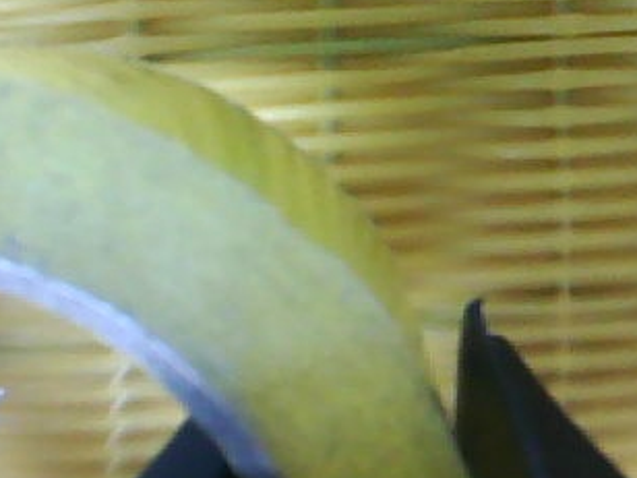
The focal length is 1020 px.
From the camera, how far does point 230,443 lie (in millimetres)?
85

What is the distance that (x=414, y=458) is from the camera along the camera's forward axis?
0.285 feet

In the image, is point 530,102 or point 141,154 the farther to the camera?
point 530,102

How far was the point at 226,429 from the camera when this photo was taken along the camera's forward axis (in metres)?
0.084

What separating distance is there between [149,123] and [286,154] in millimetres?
16

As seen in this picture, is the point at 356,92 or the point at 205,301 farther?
the point at 356,92

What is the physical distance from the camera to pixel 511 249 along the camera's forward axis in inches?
6.92

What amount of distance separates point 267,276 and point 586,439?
33 mm

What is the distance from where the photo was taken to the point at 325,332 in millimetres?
84

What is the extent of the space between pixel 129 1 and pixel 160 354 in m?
0.106

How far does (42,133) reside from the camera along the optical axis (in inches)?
3.17

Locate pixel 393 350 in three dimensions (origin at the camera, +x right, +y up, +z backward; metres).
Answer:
(0.006, -0.009, -0.085)

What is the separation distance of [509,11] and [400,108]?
0.025 metres

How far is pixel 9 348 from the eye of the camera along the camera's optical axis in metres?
0.187

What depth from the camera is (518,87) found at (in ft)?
0.562

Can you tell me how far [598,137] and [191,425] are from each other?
10.2cm

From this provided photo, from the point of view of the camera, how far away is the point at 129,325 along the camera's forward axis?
0.082 meters

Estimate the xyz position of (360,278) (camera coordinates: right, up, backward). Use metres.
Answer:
(0.004, -0.003, -0.085)

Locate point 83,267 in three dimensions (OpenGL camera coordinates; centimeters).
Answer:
(-1.8, -0.2, -8.1)

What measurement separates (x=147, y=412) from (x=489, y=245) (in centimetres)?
6.8

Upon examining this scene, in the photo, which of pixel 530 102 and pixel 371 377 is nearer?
pixel 371 377
